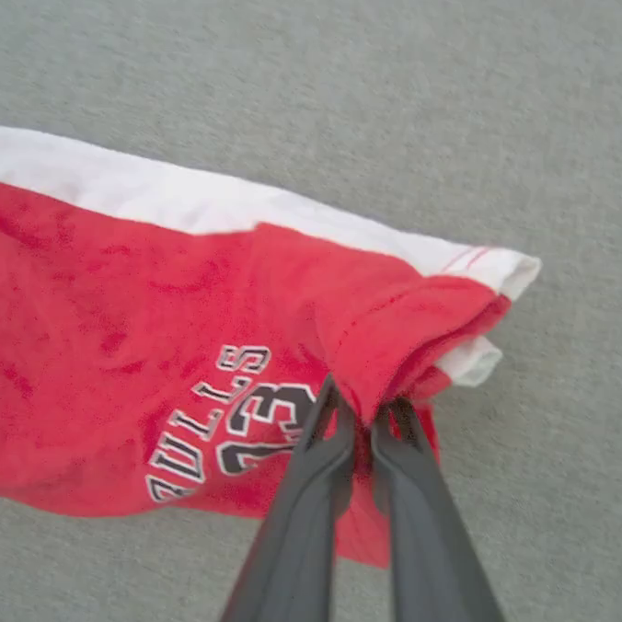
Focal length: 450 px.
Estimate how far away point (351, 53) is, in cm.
21.3
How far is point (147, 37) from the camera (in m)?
0.22
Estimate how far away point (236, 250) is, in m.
0.17
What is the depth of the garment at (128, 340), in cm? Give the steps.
Actual span ≈ 14.4 cm
Edges: (91, 515), (166, 164)
Span in pixels = √((166 − 91)² + (515 − 164)²) = 359 px
Depth = focal length × actual span ÷ span in pixels = 450 × 14.4 ÷ 359 = 18.1 cm
